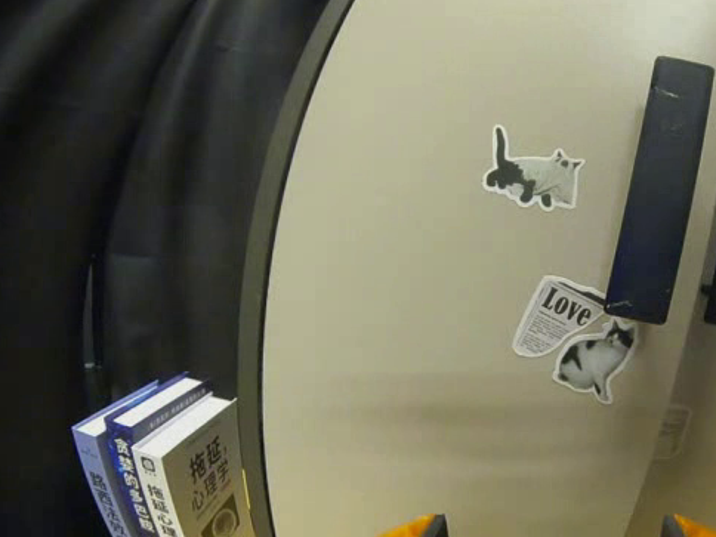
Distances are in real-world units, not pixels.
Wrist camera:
dist the spot at (x=184, y=295) to the spot at (x=203, y=108)	32 cm.
dist the spot at (x=274, y=43) to the spot at (x=508, y=212)	65 cm.
dist the spot at (x=256, y=93) to the spot at (x=255, y=466)	61 cm.
camera depth of the spot at (x=256, y=93)	71 cm.
farthest of the spot at (x=274, y=43) and the spot at (x=255, y=466)	The spot at (x=274, y=43).
